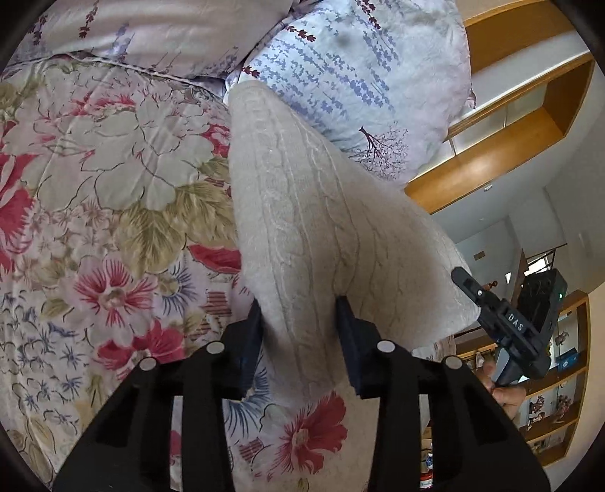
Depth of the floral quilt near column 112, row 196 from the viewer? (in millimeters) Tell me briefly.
Approximately 89 millimetres.
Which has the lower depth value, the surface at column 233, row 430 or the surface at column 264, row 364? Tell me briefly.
Pretty sure it's the surface at column 233, row 430.
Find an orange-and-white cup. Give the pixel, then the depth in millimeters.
I'd need a view that shows the orange-and-white cup, and this one doesn't.
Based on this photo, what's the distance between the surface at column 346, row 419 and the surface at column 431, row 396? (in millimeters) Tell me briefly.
Somewhere around 104 millimetres.
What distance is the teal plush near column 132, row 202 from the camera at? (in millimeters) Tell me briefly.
No teal plush in view, so I can't say.
